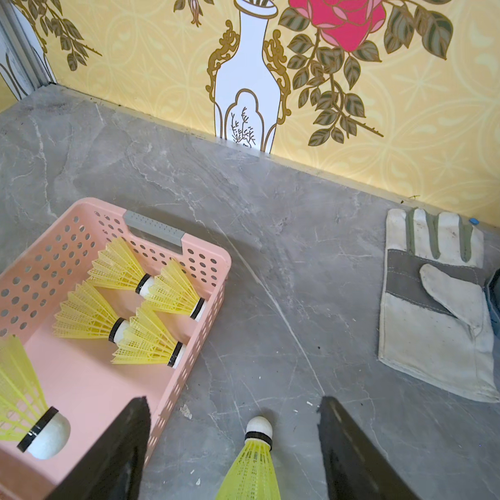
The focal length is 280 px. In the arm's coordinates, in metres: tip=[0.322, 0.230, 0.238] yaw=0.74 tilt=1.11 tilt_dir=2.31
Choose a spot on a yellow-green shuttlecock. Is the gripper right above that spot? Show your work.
Yellow-green shuttlecock: at (3, 410)
Going straight down, the gripper lands at: (226, 457)
Gap right in the image ≈ -0.131 m
Gap up in the image ≈ 0.012 m
Image right, in the arm's axes = (cos(yaw), sin(yaw)) = (cos(0.74), sin(0.74)) = (0.738, 0.674)
Image up, in the arm's axes = (-sin(yaw), cos(yaw)) = (-0.674, 0.738)
Move = gap right · image right + gap up · image up = -0.131 · (0.738, 0.674) + 0.012 · (-0.674, 0.738) = (-0.105, -0.079) m
New position = tip + move = (0.322, 0.230) + (-0.105, -0.079) = (0.217, 0.151) m
Distance to move = √((-0.105)² + (-0.079)²) = 0.131 m
Lined up (within 0.02 m)? 0.131 ≥ 0.02, so no
